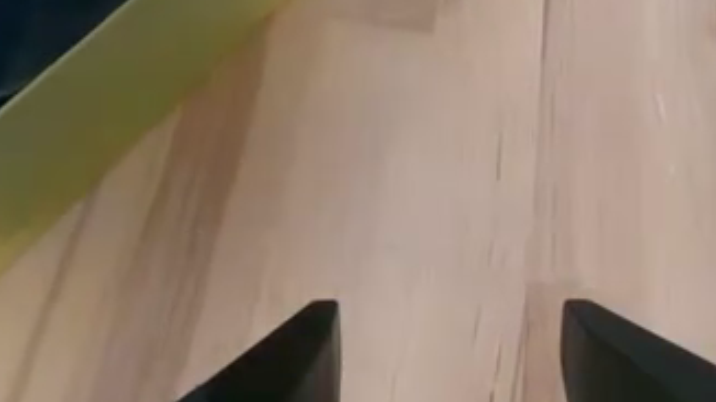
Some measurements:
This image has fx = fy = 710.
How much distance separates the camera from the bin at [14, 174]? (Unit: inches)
8.8 inches
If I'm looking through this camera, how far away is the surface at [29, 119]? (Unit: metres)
0.212 metres
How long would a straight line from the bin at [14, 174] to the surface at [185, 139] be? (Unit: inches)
2.7 inches
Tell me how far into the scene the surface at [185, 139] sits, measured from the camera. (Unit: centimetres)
27.5 centimetres
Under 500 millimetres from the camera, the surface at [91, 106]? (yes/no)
Yes
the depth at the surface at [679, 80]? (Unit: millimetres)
294 millimetres
